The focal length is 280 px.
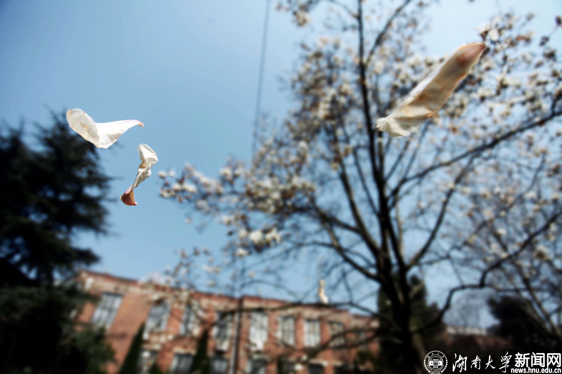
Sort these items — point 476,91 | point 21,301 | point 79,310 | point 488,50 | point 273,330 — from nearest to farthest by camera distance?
1. point 488,50
2. point 476,91
3. point 273,330
4. point 21,301
5. point 79,310

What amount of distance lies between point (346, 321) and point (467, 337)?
8.47 meters

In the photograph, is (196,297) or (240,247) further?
(196,297)

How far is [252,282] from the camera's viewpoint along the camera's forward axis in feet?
18.0

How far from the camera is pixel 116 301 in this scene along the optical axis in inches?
693

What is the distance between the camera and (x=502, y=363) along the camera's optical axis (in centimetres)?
279

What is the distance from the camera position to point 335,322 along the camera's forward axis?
6008 millimetres

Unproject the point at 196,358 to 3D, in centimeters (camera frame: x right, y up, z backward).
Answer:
(-466, -946, -1523)

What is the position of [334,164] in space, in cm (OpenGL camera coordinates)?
(100, 42, -513)

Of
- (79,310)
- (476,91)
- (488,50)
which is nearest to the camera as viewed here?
(488,50)

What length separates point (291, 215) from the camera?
543 centimetres

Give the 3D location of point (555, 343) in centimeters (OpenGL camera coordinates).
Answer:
(779, -444, -784)

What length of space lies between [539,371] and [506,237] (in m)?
7.85

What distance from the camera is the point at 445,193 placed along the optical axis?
590 centimetres

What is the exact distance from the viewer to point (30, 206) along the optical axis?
855 centimetres

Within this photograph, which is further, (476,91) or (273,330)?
(273,330)

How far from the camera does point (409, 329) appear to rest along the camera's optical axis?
4.66 meters

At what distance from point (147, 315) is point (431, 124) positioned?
19.1 meters

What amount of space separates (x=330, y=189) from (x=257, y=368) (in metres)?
3.93

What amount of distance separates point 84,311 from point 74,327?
5.55 m

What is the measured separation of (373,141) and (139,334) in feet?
55.6

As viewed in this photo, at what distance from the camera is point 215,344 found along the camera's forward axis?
57.3ft

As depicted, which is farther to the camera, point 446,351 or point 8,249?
point 446,351
